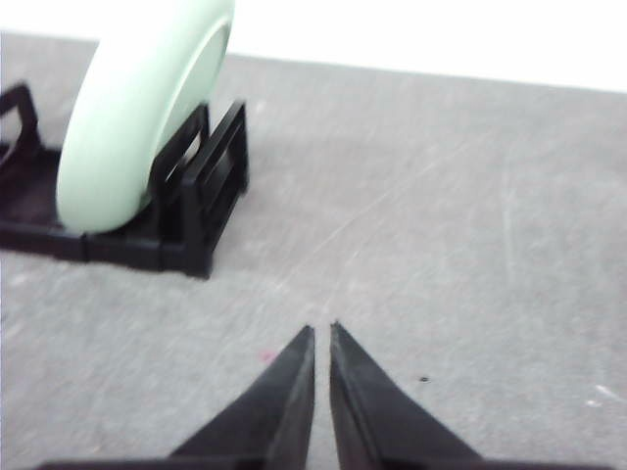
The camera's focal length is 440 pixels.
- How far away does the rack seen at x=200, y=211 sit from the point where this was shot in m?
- 0.267 m.
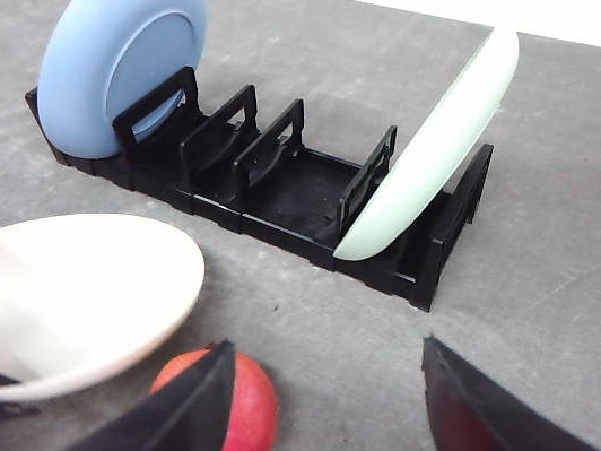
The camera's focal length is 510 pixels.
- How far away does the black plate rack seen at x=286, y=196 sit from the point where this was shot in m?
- 0.471 m.
